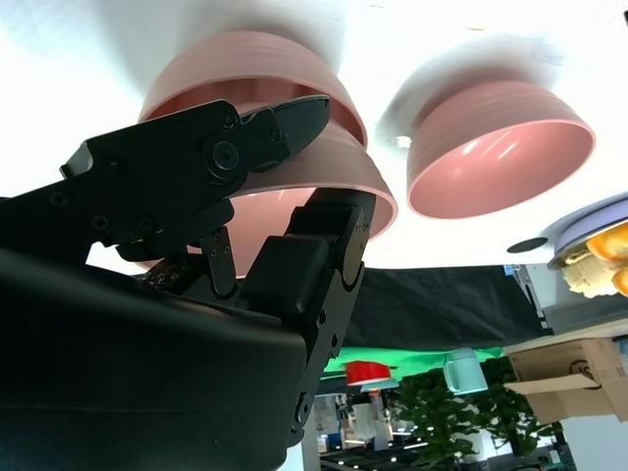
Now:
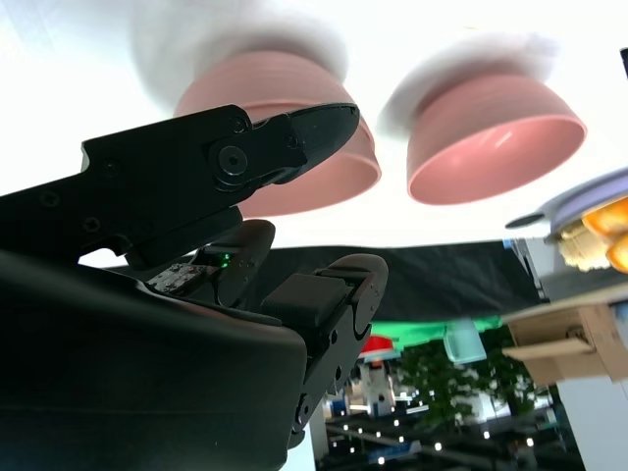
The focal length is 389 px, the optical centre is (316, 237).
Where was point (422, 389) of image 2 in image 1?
[421, 423]
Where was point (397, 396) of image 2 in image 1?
[395, 431]
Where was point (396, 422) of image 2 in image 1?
[394, 458]
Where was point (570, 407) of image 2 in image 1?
[574, 446]
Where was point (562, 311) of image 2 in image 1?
[565, 344]
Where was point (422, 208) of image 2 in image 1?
[422, 223]
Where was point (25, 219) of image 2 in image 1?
on the gripper
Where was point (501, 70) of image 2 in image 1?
[505, 77]
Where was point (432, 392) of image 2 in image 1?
[431, 428]
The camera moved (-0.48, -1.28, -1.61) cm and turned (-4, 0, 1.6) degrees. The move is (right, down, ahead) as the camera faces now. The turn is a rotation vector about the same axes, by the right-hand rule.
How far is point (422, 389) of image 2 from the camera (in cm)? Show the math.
Match in image 1: (421, 423)
Lens distortion: small
With the camera's turn undone = (421, 423) rotated by (4, 0, -1.6) degrees = (423, 388)
Parallax in x = 423 - 422 = 1 px, too small to triangulate
Depth ≈ 365.1 cm
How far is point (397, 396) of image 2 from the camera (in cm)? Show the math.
Match in image 1: (395, 431)
Lens distortion: small
With the camera's turn undone = (395, 431) rotated by (4, 0, -1.6) degrees = (397, 396)
Parallax in x = 397 - 397 = 0 px, too small to triangulate
Depth ≈ 519.3 cm
